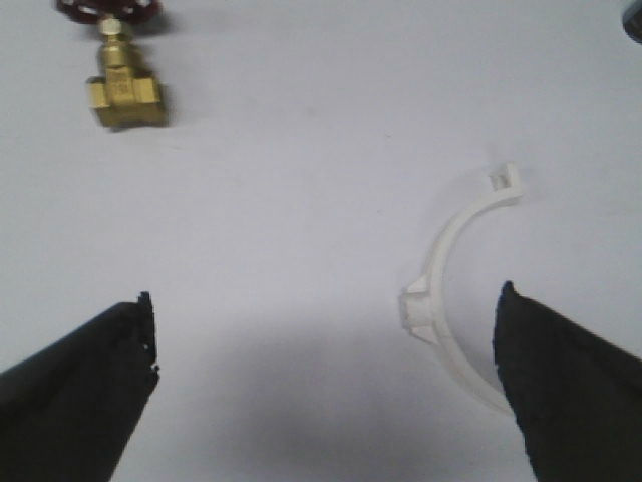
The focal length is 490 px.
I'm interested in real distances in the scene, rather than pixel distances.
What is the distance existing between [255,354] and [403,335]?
0.258 ft

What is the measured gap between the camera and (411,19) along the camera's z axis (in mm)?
315

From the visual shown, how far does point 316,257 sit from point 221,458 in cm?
10.9

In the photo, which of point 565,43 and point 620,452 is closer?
point 620,452

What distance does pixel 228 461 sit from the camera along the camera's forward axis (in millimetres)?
239

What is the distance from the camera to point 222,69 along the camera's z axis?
29.2 cm

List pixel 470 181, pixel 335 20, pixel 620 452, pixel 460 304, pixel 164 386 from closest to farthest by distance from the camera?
pixel 620 452, pixel 164 386, pixel 460 304, pixel 470 181, pixel 335 20

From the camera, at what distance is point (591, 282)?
0.919 feet

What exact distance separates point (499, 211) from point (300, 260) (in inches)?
4.70

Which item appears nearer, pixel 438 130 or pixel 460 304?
pixel 460 304

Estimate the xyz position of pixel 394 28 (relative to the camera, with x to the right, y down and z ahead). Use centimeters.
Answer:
(4.6, -12.0, 31.2)

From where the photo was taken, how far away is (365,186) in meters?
0.283

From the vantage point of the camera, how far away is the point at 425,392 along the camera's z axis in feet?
0.837

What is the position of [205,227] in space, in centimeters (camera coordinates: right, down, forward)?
(-6.3, 0.5, 26.7)

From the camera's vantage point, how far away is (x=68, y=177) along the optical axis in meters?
0.267

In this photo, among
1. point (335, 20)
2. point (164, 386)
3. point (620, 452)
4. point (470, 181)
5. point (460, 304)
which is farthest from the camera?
point (335, 20)

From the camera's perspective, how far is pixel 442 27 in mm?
316

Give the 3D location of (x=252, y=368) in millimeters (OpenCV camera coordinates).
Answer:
(-35, 76, 251)

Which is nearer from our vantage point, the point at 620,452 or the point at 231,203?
the point at 620,452

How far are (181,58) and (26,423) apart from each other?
261 millimetres

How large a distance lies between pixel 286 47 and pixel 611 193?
21.4cm

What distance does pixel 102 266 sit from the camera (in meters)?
0.257

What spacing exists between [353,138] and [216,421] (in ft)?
0.556
